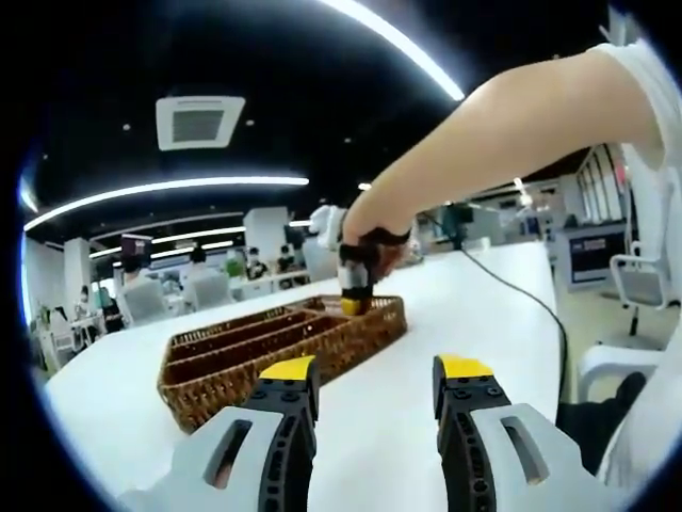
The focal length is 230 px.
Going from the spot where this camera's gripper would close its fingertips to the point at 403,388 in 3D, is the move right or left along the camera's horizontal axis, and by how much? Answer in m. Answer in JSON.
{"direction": "right", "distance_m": 0.038}

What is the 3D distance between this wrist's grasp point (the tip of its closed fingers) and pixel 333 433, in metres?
0.084

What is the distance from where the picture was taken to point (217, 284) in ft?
6.037

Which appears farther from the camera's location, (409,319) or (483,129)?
(409,319)

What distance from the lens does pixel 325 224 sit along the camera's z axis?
360mm

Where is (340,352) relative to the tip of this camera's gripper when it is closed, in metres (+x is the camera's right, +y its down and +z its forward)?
(-0.025, 0.051, 0.116)

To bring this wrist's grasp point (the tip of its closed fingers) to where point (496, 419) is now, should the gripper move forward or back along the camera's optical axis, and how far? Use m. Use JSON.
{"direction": "back", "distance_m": 0.075}

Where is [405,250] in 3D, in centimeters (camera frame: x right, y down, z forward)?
(6.5, -2.0, 36.1)

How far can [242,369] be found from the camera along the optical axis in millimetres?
163

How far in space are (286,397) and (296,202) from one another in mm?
4399

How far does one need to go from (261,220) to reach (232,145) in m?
1.801

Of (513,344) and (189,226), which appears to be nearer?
(513,344)

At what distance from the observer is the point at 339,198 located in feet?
13.570

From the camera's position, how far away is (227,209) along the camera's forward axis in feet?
11.353

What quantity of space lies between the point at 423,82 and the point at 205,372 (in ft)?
9.027

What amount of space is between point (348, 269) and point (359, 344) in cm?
11.5

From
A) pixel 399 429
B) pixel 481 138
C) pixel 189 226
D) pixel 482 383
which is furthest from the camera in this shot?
pixel 189 226

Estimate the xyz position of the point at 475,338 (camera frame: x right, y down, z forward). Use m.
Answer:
(0.139, 0.095, 0.249)

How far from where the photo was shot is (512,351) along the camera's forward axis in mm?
191

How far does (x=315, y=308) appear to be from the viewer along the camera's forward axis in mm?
490

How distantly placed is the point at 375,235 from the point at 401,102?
264.7 centimetres

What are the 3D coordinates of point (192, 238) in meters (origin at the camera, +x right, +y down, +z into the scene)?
(-3.315, -0.468, 3.379)

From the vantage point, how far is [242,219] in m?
3.858

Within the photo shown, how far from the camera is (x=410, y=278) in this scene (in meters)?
0.843

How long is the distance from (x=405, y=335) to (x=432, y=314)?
0.093 meters

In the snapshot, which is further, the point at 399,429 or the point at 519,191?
the point at 519,191

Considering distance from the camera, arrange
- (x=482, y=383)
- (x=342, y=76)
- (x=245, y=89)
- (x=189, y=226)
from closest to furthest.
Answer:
(x=482, y=383) → (x=245, y=89) → (x=342, y=76) → (x=189, y=226)
